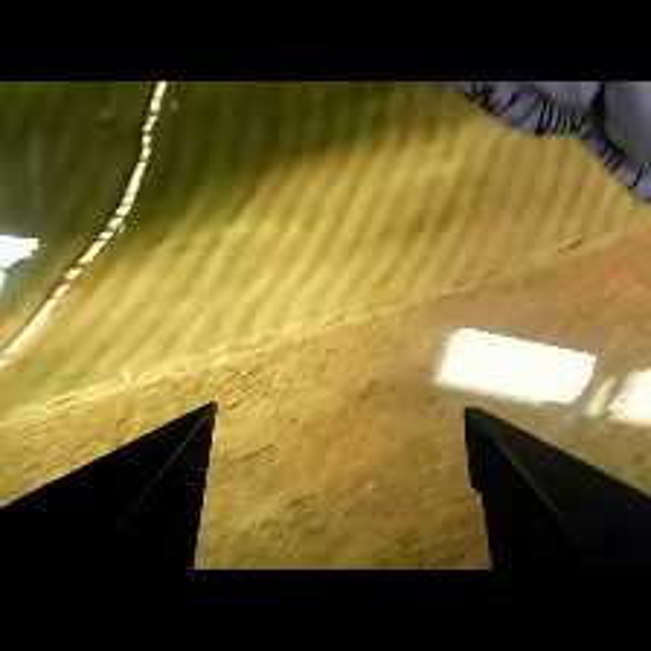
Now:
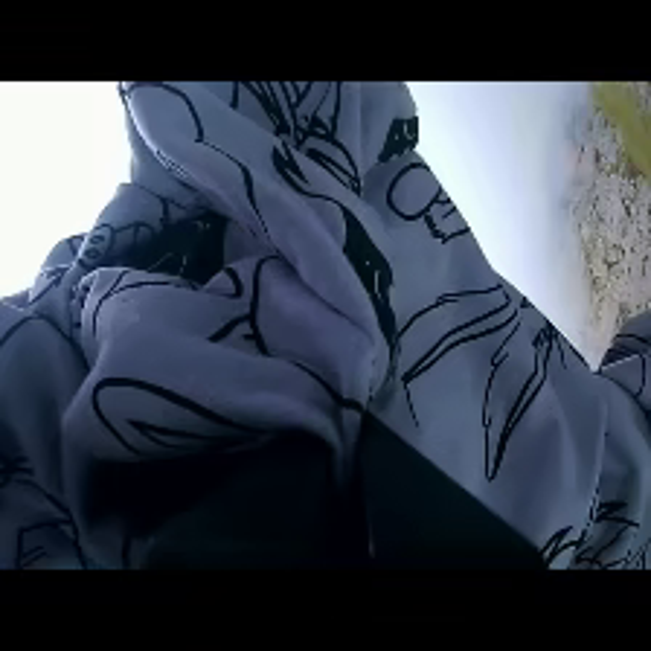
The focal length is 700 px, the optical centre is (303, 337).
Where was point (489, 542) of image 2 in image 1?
on the gripper
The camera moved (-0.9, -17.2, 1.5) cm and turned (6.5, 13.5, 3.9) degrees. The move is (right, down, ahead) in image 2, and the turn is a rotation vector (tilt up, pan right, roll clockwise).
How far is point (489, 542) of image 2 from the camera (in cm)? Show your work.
In image 1: it moves with the camera, so can't triangulate
Depth ≈ 12.3 cm
